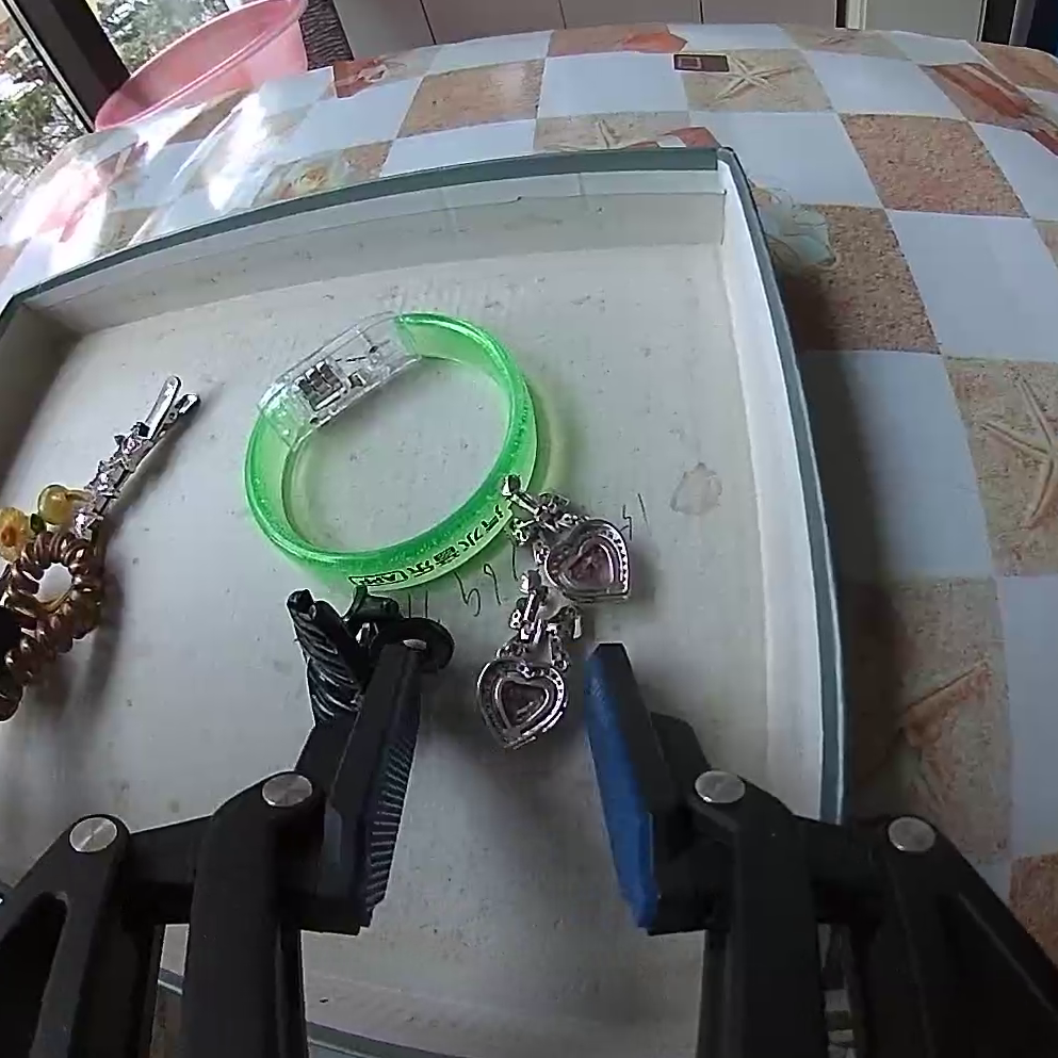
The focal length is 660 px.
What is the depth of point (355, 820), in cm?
7.3
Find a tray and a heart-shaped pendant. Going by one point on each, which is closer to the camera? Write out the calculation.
Tray: at (624, 276), depth ≈ 18.2 cm
Heart-shaped pendant: at (524, 699), depth ≈ 12.8 cm
Compare the depths: 12.8 < 18.2
Closer: heart-shaped pendant
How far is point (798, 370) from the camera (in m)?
0.121
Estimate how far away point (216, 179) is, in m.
0.283
